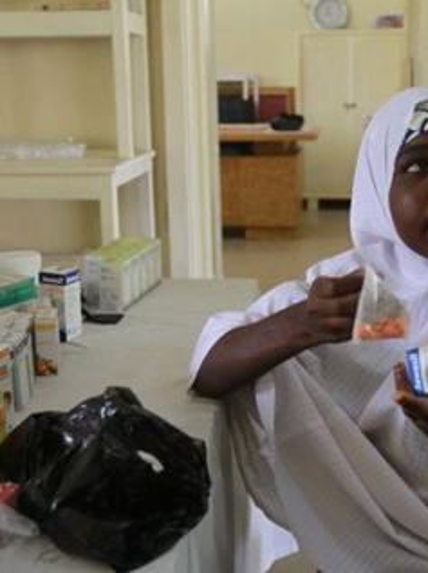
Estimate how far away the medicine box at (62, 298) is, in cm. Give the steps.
Edges: (59, 266), (63, 341)
Actual size ~ 14.4 cm
Size in pixels = sqrt((63 - 59)**2 + (341 - 266)**2) = 75 px
Focal length ~ 780 px
Distance = focal length * actual size / size in pixels = 780 * 14.4 / 75 = 149.8 cm
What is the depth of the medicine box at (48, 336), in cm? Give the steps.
Edges: (46, 305), (48, 375)
Actual size ~ 11.8 cm
Size in pixels = sqrt((48 - 46)**2 + (375 - 305)**2) = 70 px
Distance = focal length * actual size / size in pixels = 780 * 11.8 / 70 = 131.5 cm
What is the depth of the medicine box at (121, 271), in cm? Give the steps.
Edges: (81, 273), (162, 273)
Actual size ~ 17.3 cm
Size in pixels = 162 - 81 = 81 px
Distance = focal length * actual size / size in pixels = 780 * 17.3 / 81 = 166.6 cm
